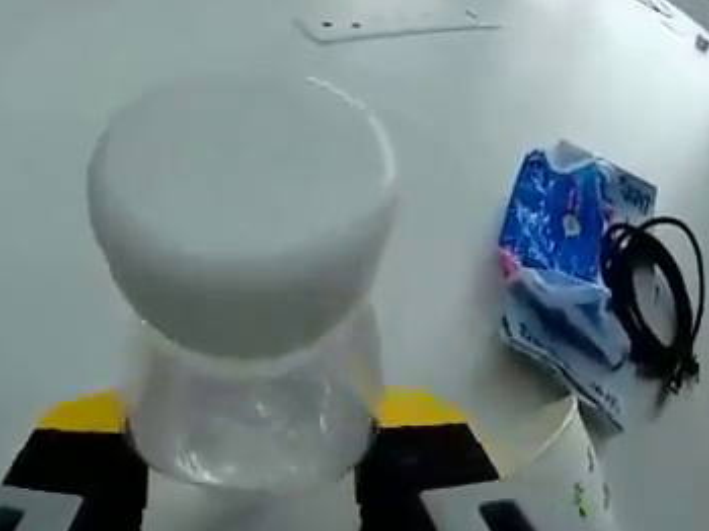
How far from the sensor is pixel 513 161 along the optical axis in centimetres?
32.1

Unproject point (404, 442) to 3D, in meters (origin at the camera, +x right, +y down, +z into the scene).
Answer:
(0.012, 0.038, 0.086)

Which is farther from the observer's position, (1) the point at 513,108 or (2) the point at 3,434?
(1) the point at 513,108

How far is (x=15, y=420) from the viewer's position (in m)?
0.152

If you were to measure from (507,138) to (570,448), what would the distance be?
0.267 meters

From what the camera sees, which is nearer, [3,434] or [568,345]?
[3,434]

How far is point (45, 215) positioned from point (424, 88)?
32.6 centimetres

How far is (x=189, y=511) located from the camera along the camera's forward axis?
0.155 meters

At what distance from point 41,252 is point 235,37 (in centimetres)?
29.0

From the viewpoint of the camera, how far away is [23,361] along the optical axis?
169mm

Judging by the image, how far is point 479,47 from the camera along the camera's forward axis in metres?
0.437

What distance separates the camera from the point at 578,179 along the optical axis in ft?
0.879

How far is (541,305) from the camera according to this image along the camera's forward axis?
217 mm

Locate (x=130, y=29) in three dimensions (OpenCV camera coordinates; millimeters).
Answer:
(-236, -257, 368)

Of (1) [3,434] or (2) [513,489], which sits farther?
(1) [3,434]

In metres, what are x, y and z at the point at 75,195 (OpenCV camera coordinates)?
(-0.180, -0.042, 0.234)

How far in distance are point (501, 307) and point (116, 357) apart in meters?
0.211

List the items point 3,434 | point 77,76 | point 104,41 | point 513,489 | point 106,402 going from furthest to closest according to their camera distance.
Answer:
1. point 104,41
2. point 77,76
3. point 3,434
4. point 106,402
5. point 513,489

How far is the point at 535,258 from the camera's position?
0.241 m

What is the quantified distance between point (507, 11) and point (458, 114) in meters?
0.351

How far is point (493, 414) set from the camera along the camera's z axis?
206mm

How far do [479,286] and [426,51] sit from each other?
0.280 metres

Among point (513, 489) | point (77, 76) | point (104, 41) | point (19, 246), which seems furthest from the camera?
point (104, 41)
